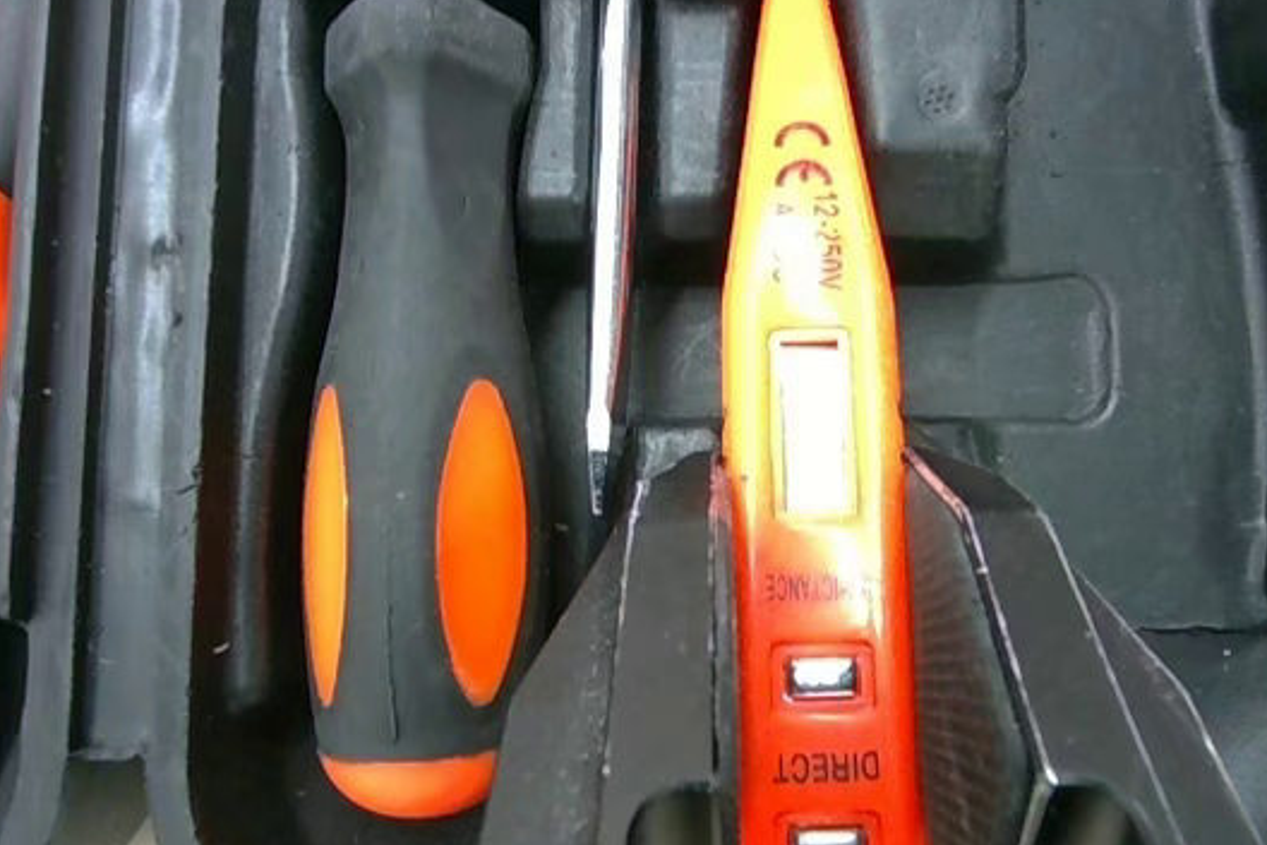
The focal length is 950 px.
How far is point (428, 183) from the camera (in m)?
0.10
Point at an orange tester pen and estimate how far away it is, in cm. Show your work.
Position in the image: (807, 178)
Endpoints: (724, 422), (901, 416)
Apparent size = sqrt((901 - 724)**2 + (422 - 416)**2) = 177 px
Physical size ~ 1.7 cm
Distance from the camera = focal length * physical size / apparent size = 950 * 1.7 / 177 = 9.1 cm
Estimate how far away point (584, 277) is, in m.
0.11
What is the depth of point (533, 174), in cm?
10.7
